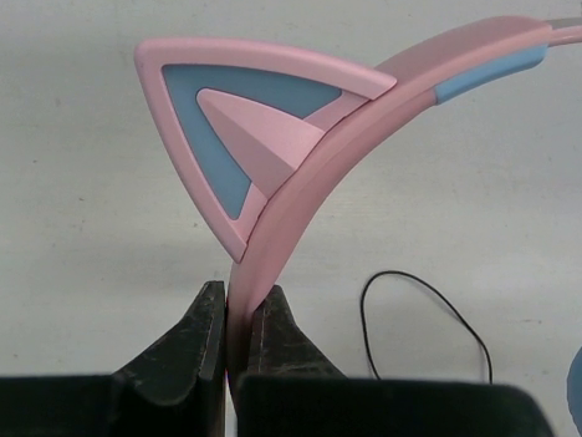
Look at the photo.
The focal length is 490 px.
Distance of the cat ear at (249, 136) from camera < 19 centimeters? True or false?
True
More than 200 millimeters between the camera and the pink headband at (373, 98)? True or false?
False
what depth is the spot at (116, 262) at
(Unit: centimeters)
39.5 centimeters
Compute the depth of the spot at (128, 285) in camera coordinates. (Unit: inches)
15.6 inches
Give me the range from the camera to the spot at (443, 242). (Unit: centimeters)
46.2 centimeters
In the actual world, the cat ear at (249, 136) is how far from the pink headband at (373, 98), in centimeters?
2.6 centimeters
